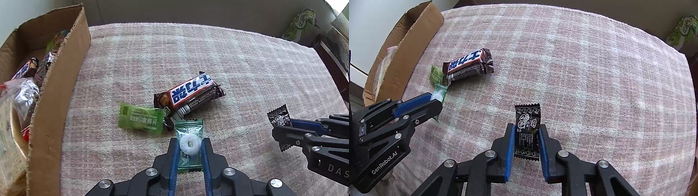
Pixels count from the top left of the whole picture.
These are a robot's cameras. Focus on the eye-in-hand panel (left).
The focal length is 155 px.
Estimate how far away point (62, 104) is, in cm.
12.0
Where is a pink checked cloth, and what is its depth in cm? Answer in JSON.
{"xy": [243, 67], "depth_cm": 22.3}
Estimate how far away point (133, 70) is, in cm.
17.9
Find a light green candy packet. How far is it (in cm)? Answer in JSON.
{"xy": [141, 118], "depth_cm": 14.5}
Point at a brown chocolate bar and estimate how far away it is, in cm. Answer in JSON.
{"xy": [190, 93], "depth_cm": 15.7}
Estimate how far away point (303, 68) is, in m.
0.277
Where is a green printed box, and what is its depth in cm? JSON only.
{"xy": [302, 24], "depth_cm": 60.7}
